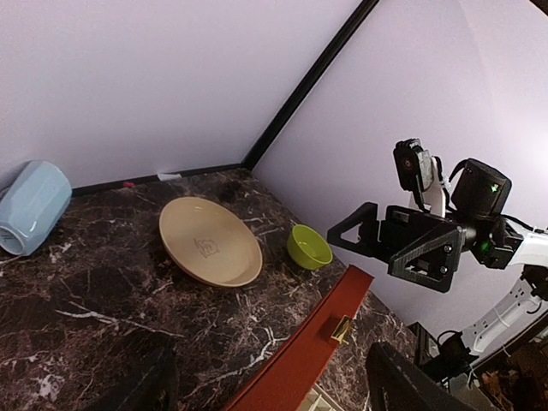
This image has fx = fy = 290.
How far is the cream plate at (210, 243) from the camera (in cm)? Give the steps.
Actual size ≈ 19.6 cm
Opposite edges: (161, 211), (257, 274)
Size in pixels = √((257 − 161)² + (274 − 211)²) = 115 px
Depth = focal length × actual size / size in pixels = 290 × 19.6 / 115 = 49.4 cm
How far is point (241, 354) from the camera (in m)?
0.385
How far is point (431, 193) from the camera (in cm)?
28.2
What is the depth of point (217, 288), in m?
0.456
